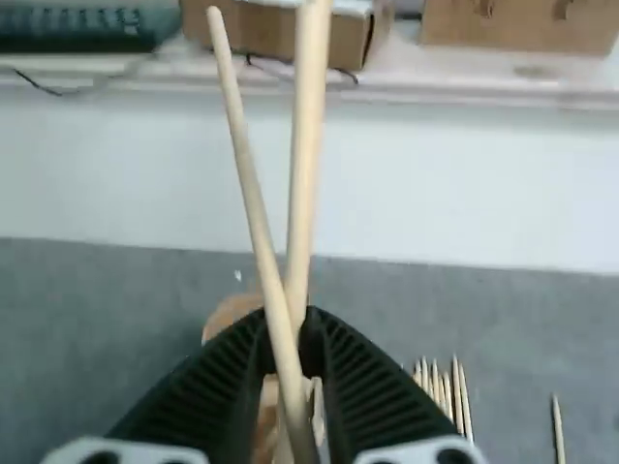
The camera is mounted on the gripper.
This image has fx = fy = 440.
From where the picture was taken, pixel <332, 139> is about 479 mm away.
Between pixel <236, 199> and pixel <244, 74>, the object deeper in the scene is pixel <236, 199>.
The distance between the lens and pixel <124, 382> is 456 mm.
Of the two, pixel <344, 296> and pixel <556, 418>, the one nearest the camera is pixel <556, 418>.
